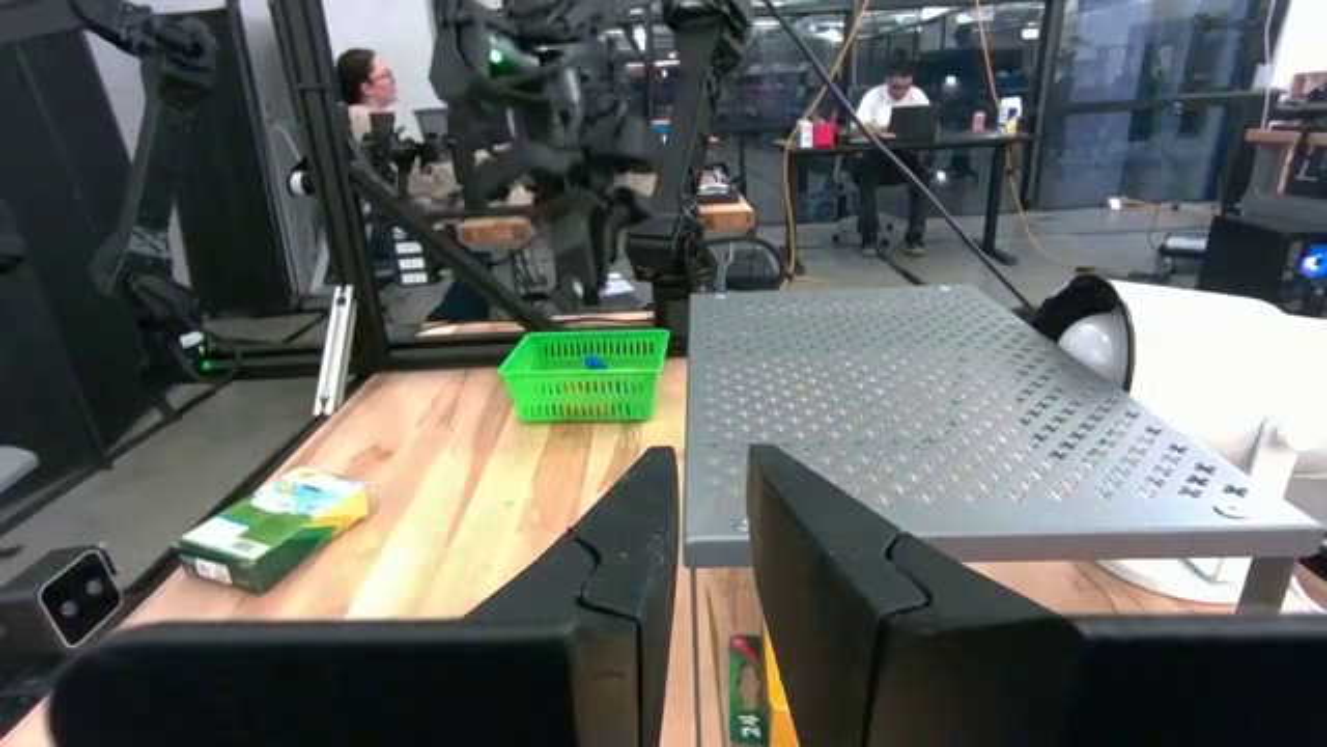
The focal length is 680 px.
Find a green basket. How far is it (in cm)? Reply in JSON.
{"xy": [565, 393], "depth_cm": 62.2}
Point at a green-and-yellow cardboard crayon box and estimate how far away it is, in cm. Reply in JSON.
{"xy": [241, 550], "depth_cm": 42.6}
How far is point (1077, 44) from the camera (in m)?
3.693
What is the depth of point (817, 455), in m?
0.290
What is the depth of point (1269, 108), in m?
3.180
